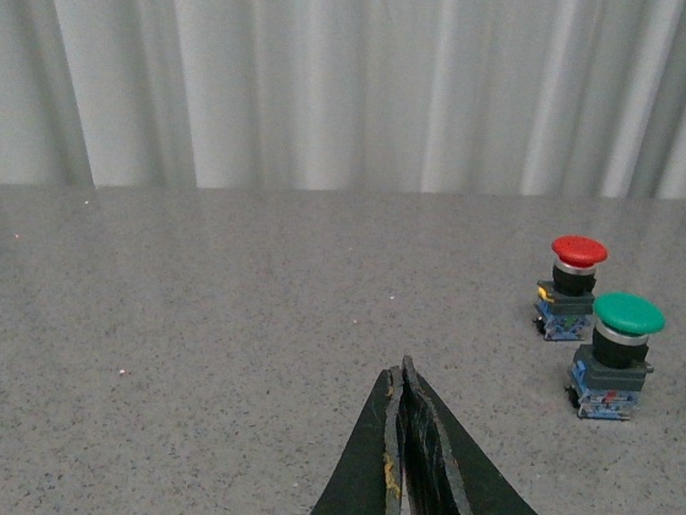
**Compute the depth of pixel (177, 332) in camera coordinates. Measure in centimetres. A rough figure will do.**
38cm

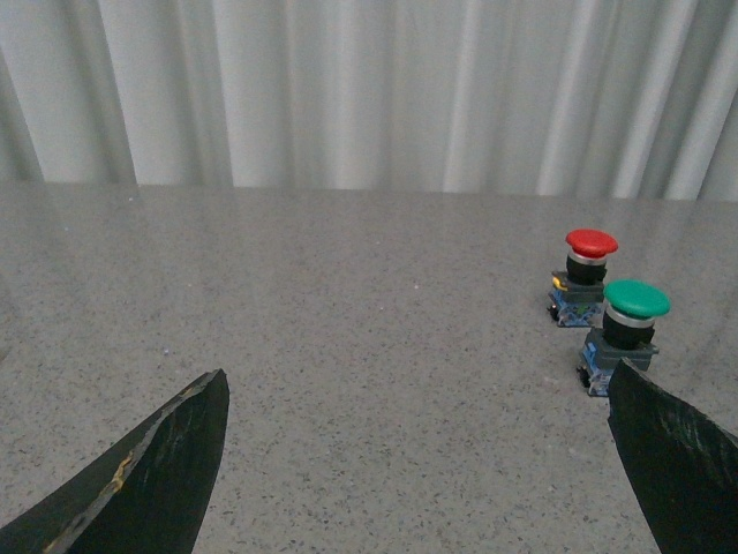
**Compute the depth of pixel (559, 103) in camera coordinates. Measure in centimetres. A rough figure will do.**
62cm

